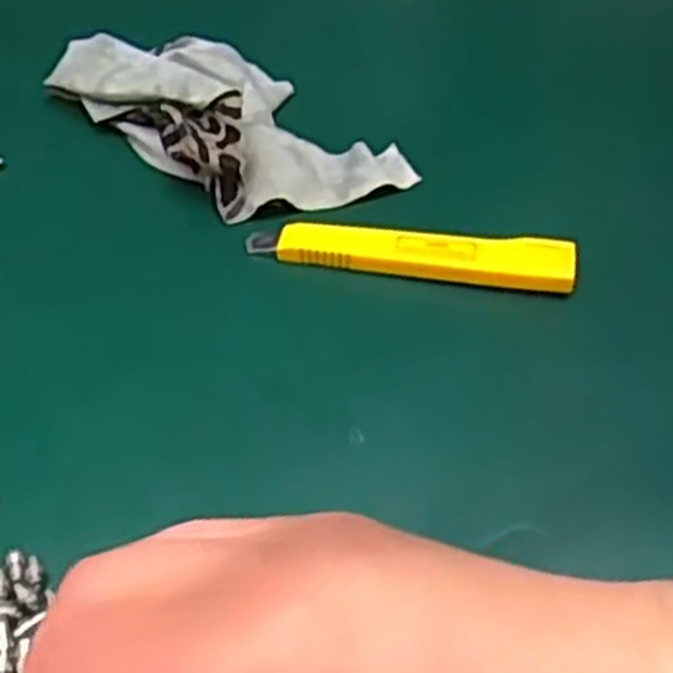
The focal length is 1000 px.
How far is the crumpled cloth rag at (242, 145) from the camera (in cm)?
42.9
